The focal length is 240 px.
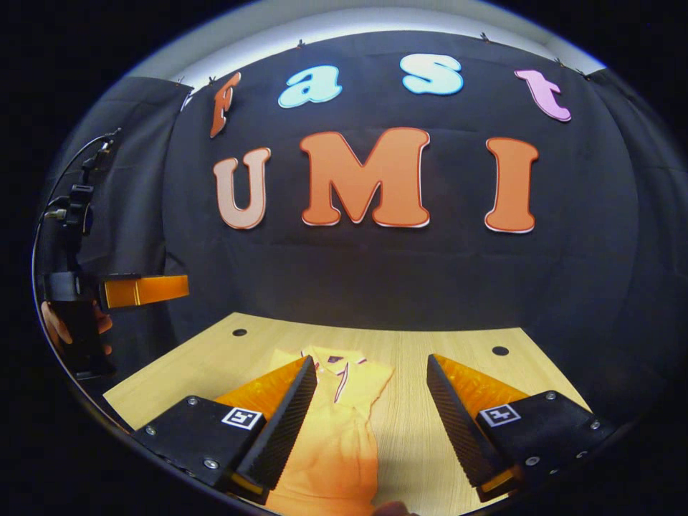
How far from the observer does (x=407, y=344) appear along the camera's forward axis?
548 millimetres

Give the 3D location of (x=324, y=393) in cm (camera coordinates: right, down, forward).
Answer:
(-4.3, 28.4, 35.7)

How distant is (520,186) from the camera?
432 mm

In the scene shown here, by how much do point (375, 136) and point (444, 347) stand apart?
25.35 inches

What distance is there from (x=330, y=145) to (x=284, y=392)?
0.61 metres

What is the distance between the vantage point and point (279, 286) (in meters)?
0.72

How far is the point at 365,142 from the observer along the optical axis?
1.713 feet

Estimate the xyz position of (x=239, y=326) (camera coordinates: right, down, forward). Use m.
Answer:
(-0.334, 0.240, 0.643)

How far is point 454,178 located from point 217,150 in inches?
32.33

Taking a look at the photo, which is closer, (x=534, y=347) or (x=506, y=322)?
(x=534, y=347)

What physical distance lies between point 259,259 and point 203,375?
1.456 ft

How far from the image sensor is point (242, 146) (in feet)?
2.08

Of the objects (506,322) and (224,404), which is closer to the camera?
(224,404)

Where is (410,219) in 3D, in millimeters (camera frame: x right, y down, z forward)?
(163, -109, 546)

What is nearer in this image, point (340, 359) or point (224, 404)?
point (224, 404)

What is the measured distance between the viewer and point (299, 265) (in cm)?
67.5

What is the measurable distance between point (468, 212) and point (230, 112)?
0.92 metres

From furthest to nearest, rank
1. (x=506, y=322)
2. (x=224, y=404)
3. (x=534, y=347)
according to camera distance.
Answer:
(x=506, y=322) → (x=534, y=347) → (x=224, y=404)

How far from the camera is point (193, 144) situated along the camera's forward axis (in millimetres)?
665

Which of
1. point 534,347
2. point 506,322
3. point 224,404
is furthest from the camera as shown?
point 506,322

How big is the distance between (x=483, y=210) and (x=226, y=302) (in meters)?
0.91

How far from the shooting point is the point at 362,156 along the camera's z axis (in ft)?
1.75

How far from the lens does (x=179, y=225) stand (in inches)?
27.20
